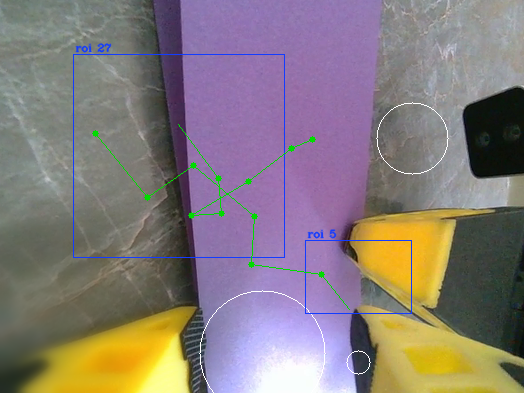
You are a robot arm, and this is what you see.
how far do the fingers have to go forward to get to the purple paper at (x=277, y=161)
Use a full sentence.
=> For the fingertips to be even with the purple paper at (x=277, y=161), the arm must advance 3.8 centimeters.
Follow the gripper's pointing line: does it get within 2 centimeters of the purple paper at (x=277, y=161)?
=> no
